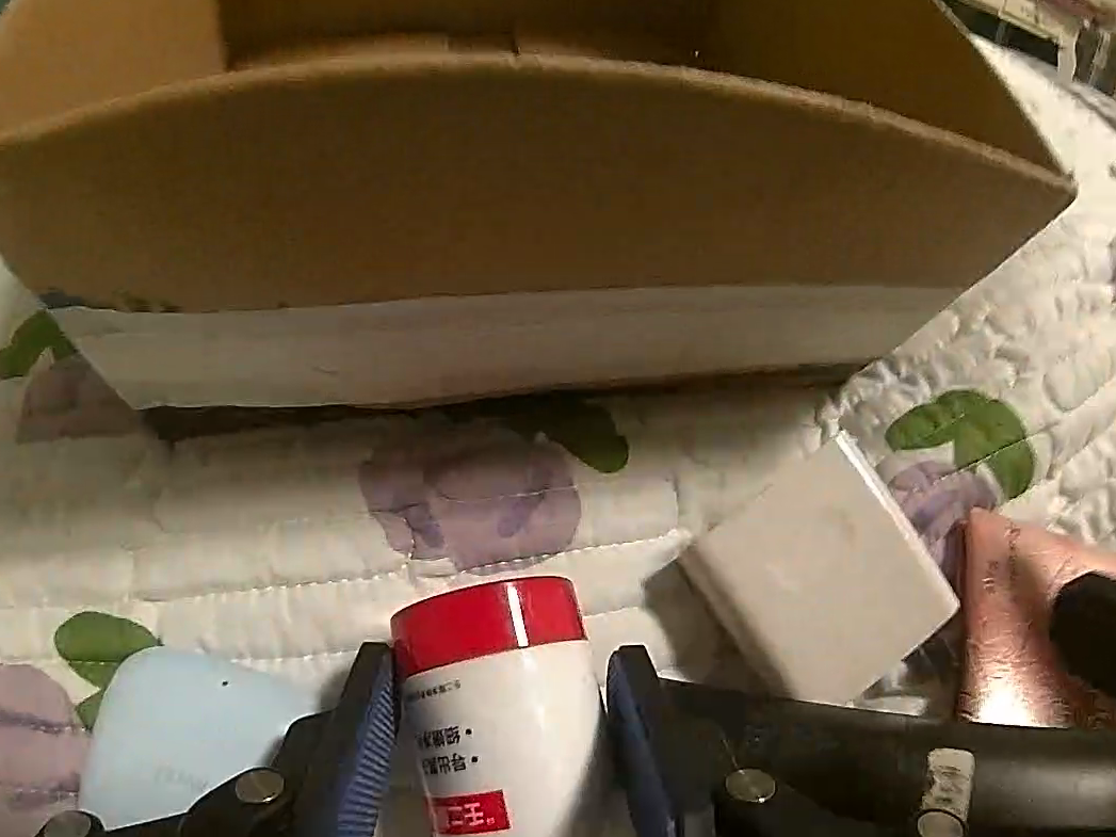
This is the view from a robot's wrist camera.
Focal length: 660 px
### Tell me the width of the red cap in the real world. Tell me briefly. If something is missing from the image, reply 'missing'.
Looks like 1.2cm.

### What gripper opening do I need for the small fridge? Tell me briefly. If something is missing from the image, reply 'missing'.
missing

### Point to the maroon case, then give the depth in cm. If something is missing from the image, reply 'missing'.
missing

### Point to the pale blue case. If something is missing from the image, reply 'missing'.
(173,747)

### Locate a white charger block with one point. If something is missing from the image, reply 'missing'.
(820,583)

